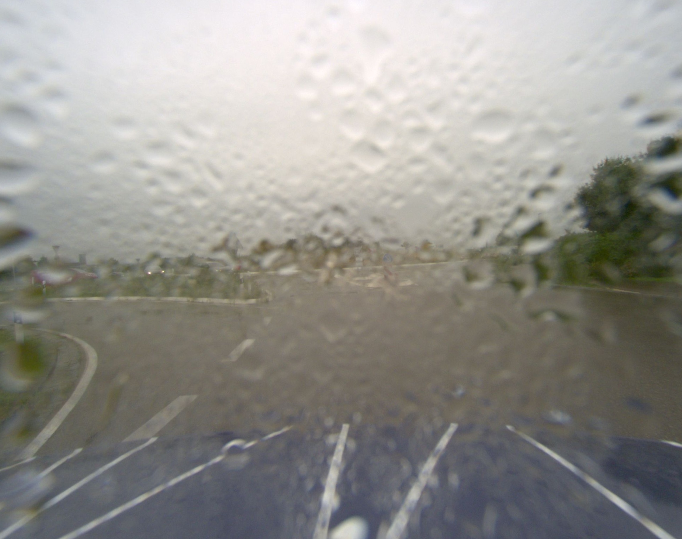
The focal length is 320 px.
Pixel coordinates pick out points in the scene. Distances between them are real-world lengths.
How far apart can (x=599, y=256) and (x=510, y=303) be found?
10621 millimetres

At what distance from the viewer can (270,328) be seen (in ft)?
28.5

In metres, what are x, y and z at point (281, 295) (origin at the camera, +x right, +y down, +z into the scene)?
(-2.94, 1.31, 16.00)

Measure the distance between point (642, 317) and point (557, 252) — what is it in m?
16.2

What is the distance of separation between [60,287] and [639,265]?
37.2 m

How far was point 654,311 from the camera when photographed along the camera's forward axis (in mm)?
7887

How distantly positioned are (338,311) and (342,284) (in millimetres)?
10653

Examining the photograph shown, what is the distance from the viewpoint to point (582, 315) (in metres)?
7.81

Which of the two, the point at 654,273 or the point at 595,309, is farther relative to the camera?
the point at 654,273

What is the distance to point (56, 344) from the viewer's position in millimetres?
8836

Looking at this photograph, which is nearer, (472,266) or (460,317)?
(460,317)

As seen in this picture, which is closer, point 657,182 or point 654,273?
point 657,182

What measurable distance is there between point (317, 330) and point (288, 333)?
27.8 inches

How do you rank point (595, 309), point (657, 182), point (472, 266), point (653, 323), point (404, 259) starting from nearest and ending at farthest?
point (653, 323) → point (595, 309) → point (657, 182) → point (472, 266) → point (404, 259)

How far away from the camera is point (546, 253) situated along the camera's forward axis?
75.8ft

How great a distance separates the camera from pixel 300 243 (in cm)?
5084

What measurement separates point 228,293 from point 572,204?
21332 mm

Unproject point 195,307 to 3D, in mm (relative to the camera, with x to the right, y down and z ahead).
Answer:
(-7158, 1865, 15905)

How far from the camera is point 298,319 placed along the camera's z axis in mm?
9698

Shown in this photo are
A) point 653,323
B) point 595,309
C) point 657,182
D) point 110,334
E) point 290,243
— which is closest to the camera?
point 653,323

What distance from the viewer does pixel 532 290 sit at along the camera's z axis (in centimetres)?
1510

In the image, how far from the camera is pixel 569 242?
1964 centimetres

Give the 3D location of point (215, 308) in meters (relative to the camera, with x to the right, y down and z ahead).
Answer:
(-5.80, 1.78, 14.87)
